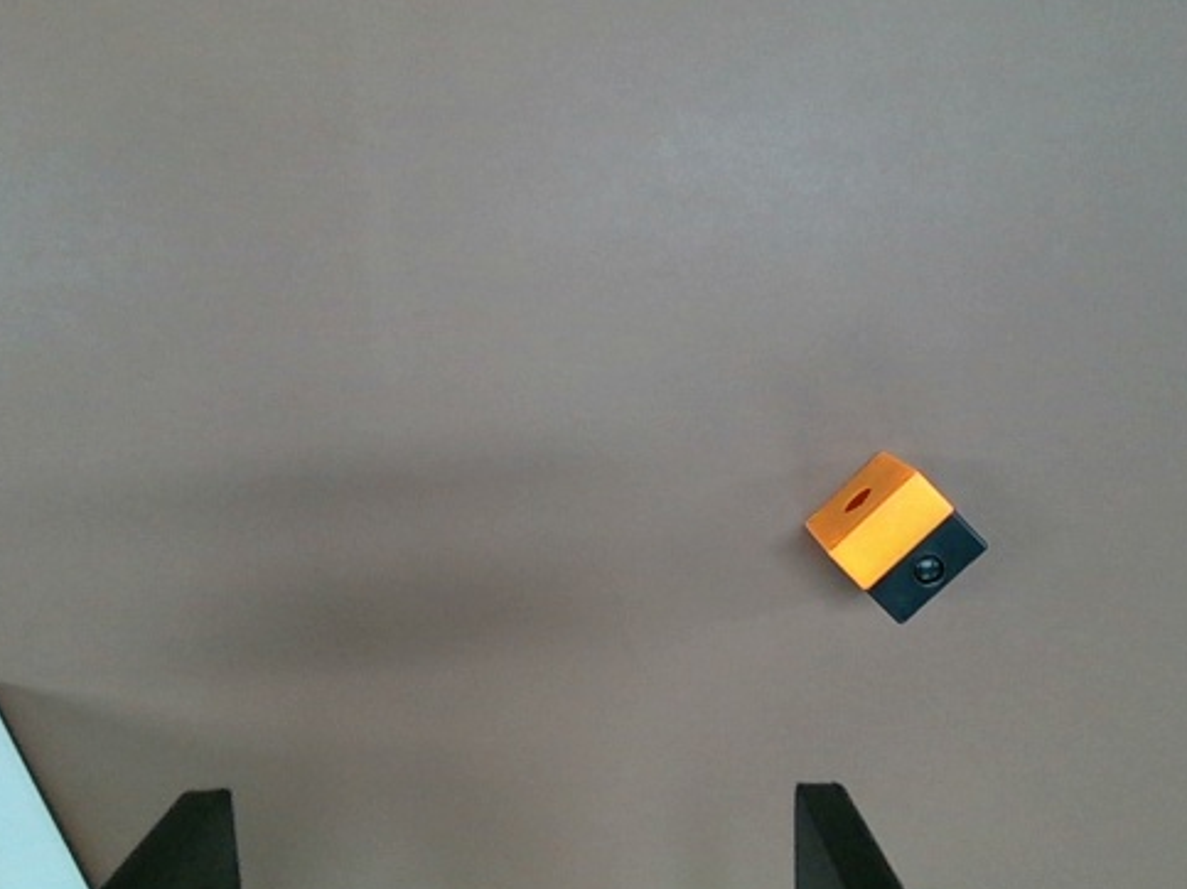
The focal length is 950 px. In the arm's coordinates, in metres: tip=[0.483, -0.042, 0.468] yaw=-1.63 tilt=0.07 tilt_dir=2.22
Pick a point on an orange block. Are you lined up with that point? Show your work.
Orange block: at (885, 509)
Spot straight below the gripper: (593, 428)
Gap right in the image ~ 0.172 m
Gap up in the image ~ -0.039 m
Image right, in the arm's axes = (cos(yaw), sin(yaw)) = (cos(-1.63), sin(-1.63)) = (-0.059, -0.998)
Image up, in the arm's axes = (-sin(yaw), cos(yaw)) = (0.998, -0.059)
Move = gap right * image right + gap up * image up = 0.172 * (-0.059, -0.998) + (-0.039) * (0.998, -0.059) = (-0.049, -0.169) m
Target = tip + move = (0.483, -0.042) + (-0.049, -0.169) = (0.434, -0.211) m
Length of the move = sqrt((-0.049)**2 + (-0.169)**2) = 0.176 m
Lined up (within 0.02 m)? 0.176 >= 0.02, so no
